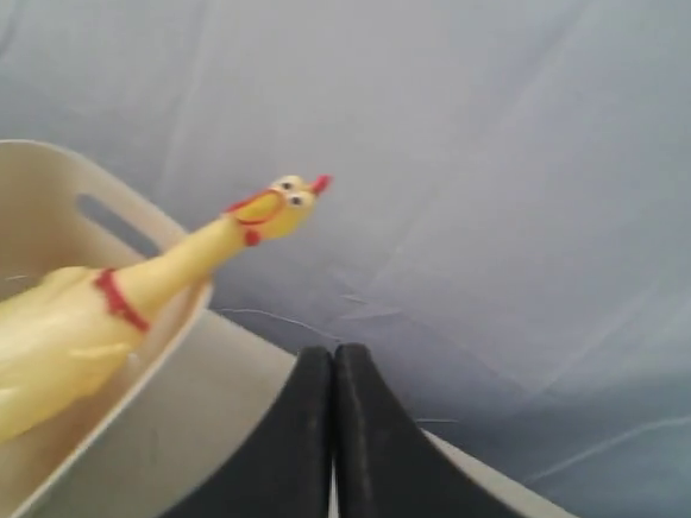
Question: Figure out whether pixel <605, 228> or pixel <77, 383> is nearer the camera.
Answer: Pixel <77, 383>.

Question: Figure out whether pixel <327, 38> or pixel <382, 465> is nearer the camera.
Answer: Pixel <382, 465>.

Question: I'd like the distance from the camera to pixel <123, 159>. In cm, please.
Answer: 65.0 cm.

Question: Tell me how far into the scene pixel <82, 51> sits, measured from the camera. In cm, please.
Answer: 57.2 cm.

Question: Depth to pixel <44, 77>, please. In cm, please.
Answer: 60.7 cm.

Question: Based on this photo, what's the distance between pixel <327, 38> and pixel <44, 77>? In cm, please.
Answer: 32.4 cm.

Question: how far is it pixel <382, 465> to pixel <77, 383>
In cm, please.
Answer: 32.4 cm.

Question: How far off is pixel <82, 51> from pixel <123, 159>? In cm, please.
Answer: 12.3 cm.

